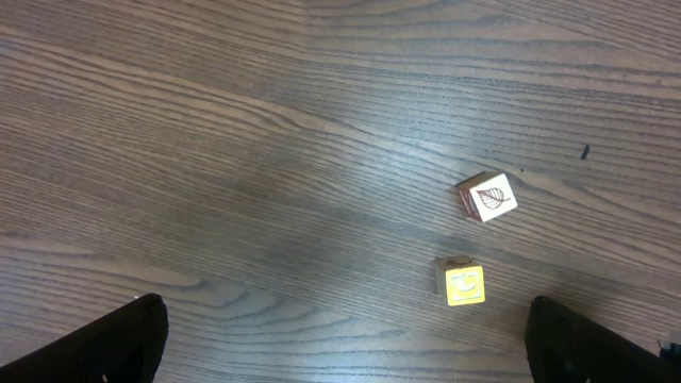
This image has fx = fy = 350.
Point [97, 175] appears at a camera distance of 29.2 cm.
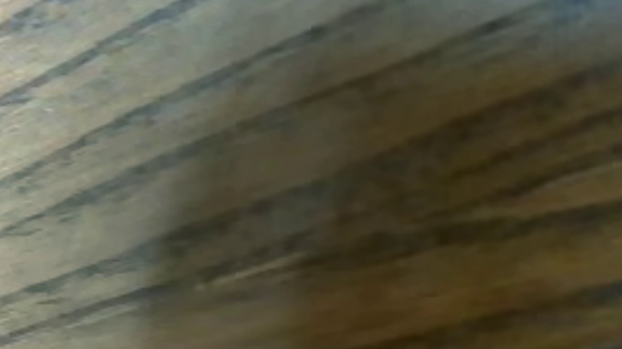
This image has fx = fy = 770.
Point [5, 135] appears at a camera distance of 10.0 cm.
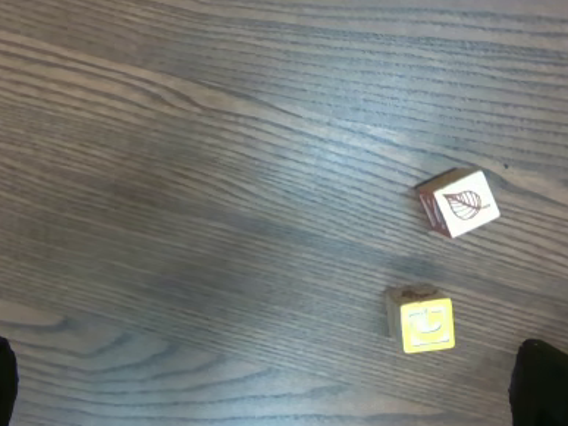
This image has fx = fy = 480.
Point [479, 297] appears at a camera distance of 31.4 cm.
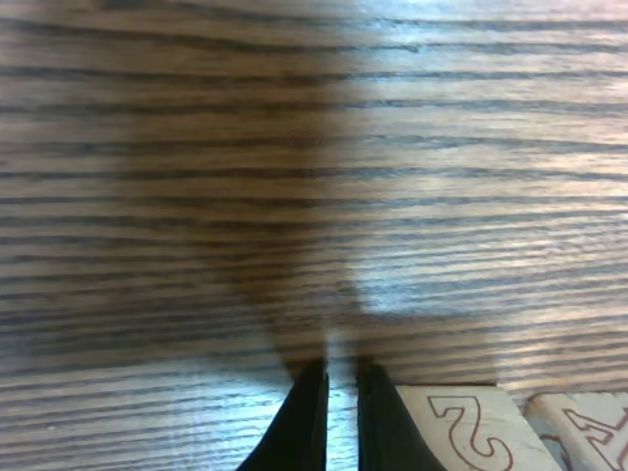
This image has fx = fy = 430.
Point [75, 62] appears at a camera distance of 6.8 cm.
